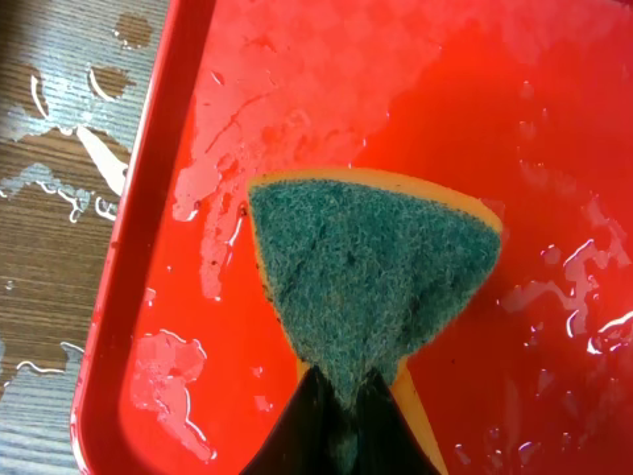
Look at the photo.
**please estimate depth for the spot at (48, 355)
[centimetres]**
Approximately 19.7 cm.

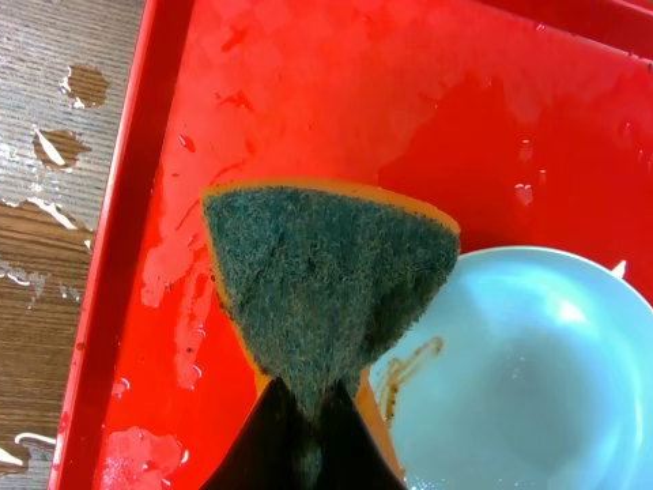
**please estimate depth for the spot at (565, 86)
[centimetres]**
Approximately 20.3 cm.

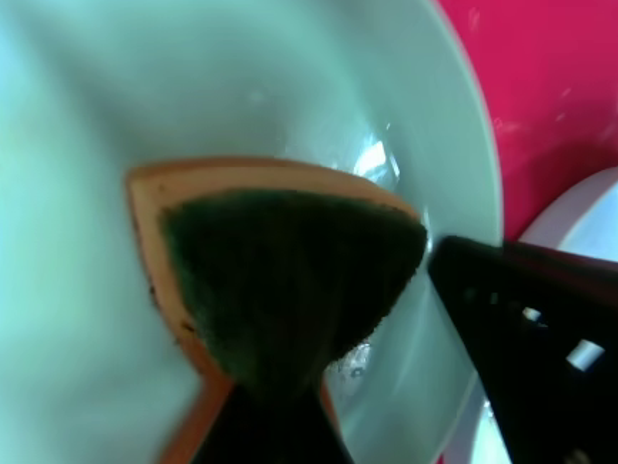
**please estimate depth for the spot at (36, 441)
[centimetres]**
Approximately 9.5 cm.

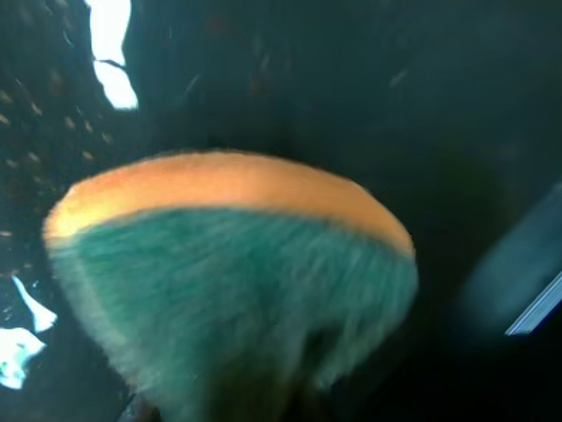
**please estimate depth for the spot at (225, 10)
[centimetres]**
Approximately 10.4 cm.

